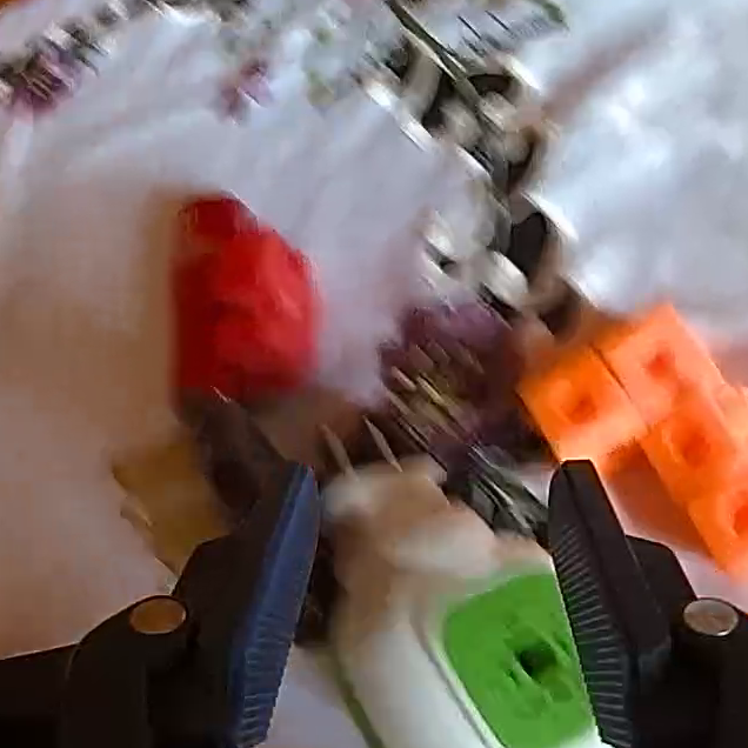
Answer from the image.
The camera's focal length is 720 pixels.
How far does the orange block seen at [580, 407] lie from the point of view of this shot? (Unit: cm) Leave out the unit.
15.3

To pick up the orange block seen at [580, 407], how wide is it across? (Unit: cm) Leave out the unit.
2.0

